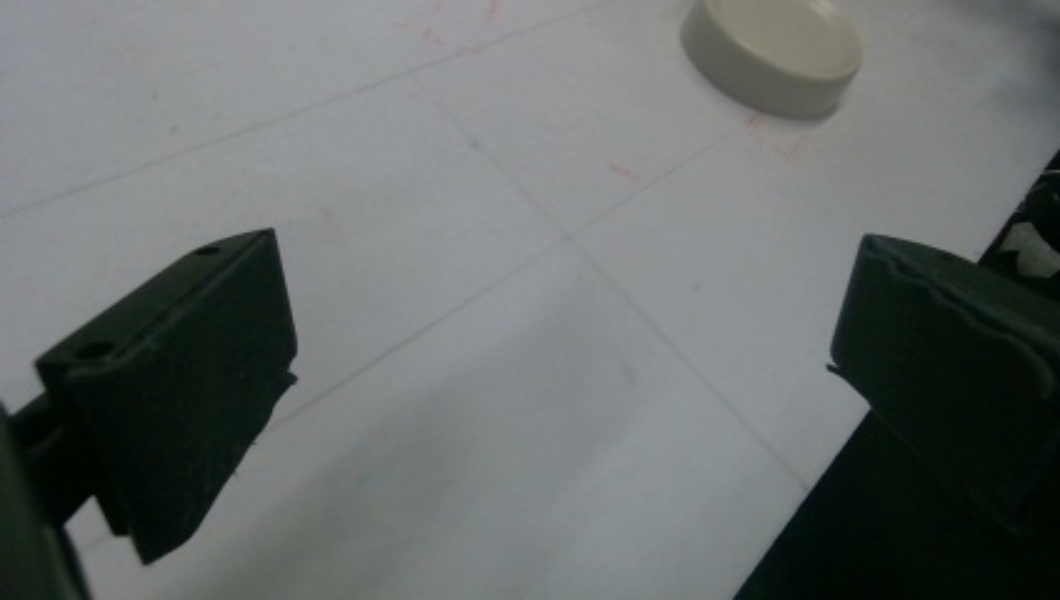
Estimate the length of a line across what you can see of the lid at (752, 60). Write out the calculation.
Physical size ≈ 7.8 cm
Edges: (693, 60), (861, 60)
Size in the image = 861 - 693 = 168 px
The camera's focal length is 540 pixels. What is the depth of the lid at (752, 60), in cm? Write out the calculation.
Distance = focal length * physical size / size in the image = 540 * 7.8 / 168 = 25.1 cm
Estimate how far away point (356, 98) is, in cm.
19.7
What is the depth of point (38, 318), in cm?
13.7
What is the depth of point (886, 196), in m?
0.237
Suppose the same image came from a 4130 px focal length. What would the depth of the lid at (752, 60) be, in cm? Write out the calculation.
Distance = focal length * physical size / size in the image = 4130 * 7.8 / 168 = 191.8 cm
